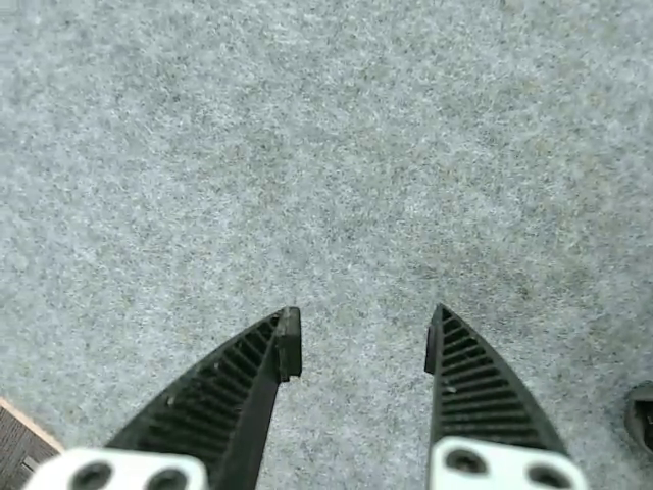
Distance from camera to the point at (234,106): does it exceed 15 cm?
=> yes
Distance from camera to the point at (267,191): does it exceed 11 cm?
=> yes
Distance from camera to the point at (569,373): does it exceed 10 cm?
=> yes
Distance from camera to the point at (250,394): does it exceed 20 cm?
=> no
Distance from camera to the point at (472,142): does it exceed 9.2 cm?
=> yes
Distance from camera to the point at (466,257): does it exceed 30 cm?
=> no
